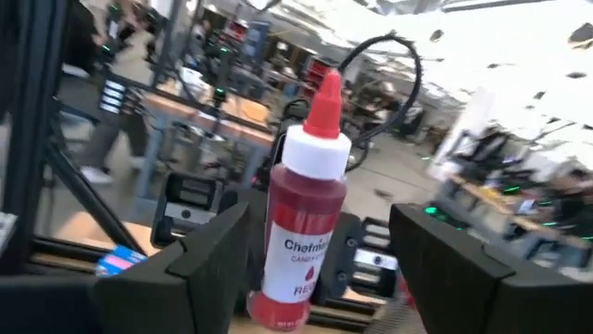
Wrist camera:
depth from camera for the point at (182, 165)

I'd estimate 2.732 metres.

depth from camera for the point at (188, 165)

I'd estimate 2.761 metres.

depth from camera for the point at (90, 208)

I'd estimate 0.438 metres.

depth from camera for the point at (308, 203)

I'd estimate 0.119 metres.

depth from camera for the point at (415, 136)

I'd estimate 5.196 metres.

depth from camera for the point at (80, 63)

I'd estimate 1.725 metres.

